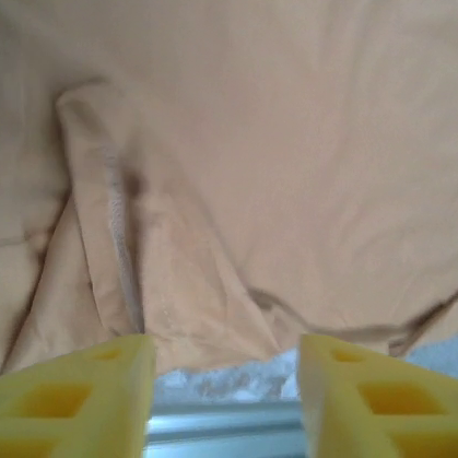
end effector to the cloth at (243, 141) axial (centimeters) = 12.2
